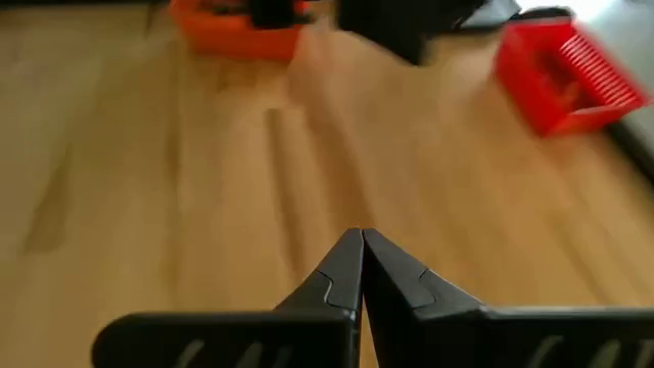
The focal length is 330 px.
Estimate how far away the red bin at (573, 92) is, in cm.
39.1
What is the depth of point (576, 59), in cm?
42.8
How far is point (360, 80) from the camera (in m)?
0.414
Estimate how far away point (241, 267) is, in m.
0.280
